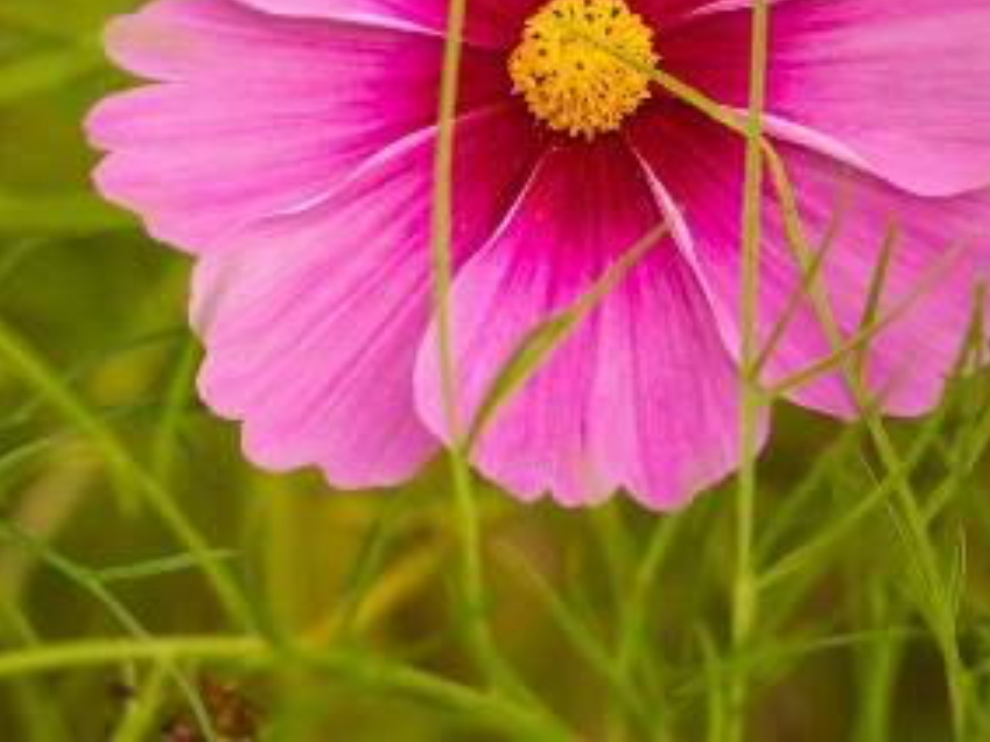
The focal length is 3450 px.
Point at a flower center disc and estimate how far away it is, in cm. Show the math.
Pixel: (582, 64)
Edges: (543, 124), (620, 1)
Size in pixels = sqrt((620 - 543)^2 + (124 - 1)^2) = 145 px
Physical size ≈ 1.2 cm
Distance = focal length * physical size / size in pixels = 3450 * 1.2 / 145 = 28.6 cm
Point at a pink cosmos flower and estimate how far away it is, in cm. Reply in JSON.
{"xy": [550, 110], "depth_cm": 27.7}
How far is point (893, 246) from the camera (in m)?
0.264
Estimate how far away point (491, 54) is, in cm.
28.5
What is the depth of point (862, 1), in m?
0.271
